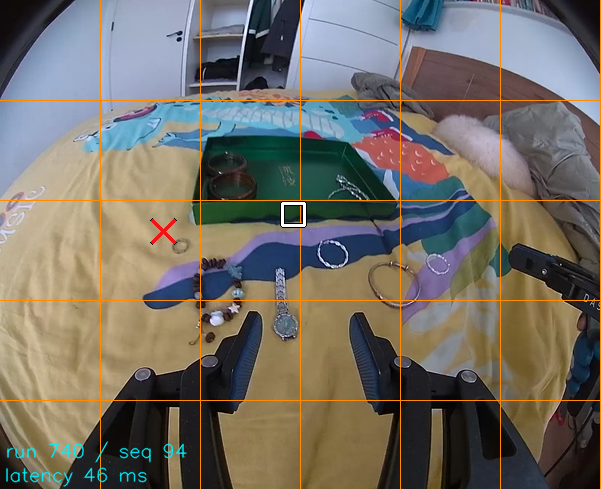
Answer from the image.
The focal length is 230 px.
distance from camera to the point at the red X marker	25.9 cm
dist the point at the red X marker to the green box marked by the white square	17.7 cm
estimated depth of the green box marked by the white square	31.0 cm
